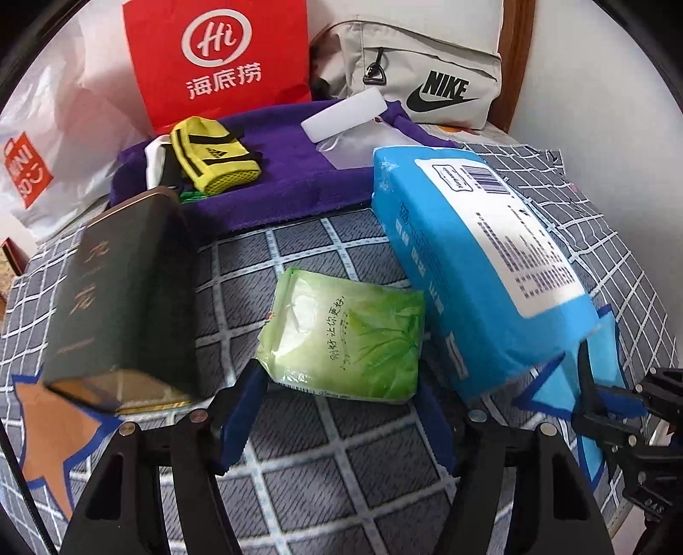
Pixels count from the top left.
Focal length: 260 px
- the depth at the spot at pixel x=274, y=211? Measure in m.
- Roughly 0.175 meters
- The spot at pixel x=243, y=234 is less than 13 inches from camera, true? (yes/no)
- Yes
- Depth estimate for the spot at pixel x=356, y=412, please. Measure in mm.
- Roughly 121 millimeters
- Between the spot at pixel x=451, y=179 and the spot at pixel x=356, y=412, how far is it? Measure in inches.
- Roughly 5.5 inches
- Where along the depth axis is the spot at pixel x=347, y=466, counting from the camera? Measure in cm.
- Roughly 10.6 centimeters
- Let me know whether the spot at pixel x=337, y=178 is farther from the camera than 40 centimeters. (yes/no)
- No
